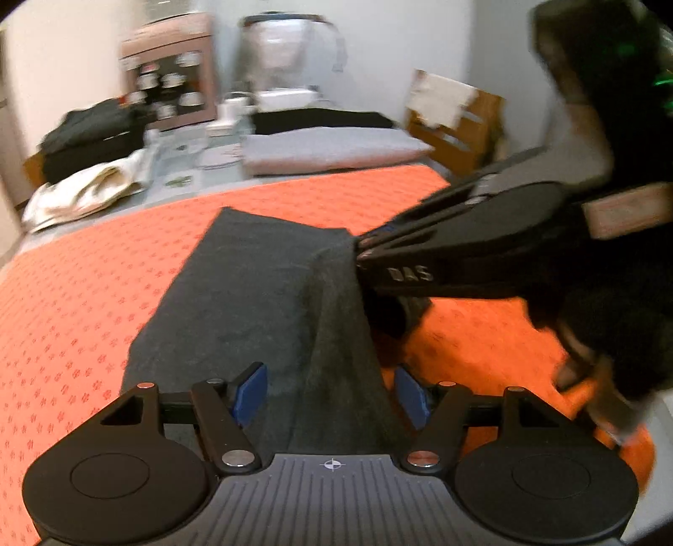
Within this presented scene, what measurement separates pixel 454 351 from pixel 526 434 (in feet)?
0.67

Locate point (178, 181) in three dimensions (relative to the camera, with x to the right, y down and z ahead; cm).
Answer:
(-27.2, -19.8, 48.4)

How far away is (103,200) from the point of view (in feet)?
1.31

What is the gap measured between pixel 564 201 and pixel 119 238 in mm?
480

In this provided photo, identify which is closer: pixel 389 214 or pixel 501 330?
pixel 501 330

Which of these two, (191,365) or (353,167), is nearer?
(191,365)

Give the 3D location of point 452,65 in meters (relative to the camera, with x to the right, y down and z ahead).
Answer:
(0.523, -0.992, 1.031)

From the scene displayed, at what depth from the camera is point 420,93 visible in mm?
992

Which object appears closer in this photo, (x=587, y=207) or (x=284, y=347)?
(x=587, y=207)

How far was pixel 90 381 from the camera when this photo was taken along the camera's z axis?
0.22 m

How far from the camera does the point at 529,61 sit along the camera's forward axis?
2.405 feet

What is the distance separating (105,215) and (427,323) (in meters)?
0.51

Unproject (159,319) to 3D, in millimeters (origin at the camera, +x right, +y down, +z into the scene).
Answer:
(-128, 19, 208)

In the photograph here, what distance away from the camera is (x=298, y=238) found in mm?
261

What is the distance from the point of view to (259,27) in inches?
21.49

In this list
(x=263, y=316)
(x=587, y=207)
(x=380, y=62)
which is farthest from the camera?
(x=380, y=62)

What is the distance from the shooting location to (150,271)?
1.067ft

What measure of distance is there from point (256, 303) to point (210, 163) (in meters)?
0.45

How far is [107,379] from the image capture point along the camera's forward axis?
22.3 centimetres

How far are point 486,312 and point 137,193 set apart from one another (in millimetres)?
566

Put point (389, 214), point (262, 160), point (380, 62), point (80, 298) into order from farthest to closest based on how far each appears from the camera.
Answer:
point (380, 62), point (262, 160), point (389, 214), point (80, 298)

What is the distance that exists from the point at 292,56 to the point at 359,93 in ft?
1.73

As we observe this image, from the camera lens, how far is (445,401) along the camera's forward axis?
3.40 inches
